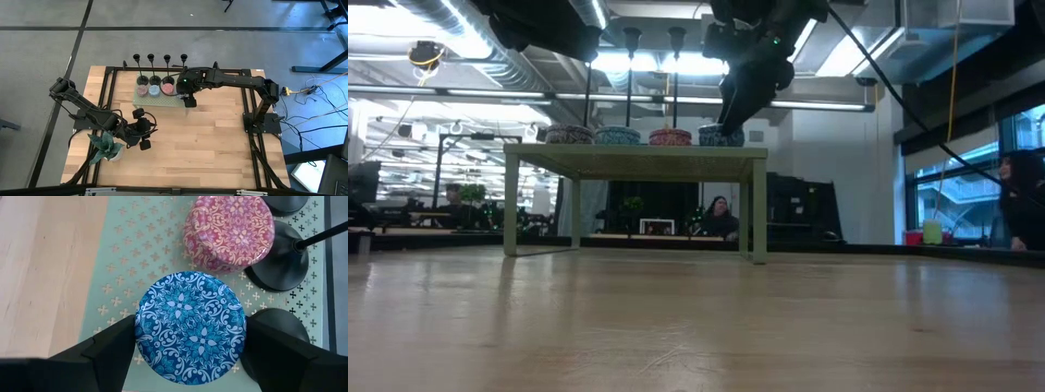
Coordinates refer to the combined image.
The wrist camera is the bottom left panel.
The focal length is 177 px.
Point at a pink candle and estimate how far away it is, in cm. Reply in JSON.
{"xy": [228, 231], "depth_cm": 11.4}
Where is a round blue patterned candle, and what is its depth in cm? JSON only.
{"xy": [190, 329], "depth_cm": 9.3}
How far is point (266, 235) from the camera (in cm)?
12.0
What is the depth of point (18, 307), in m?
0.233
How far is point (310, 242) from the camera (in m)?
0.133
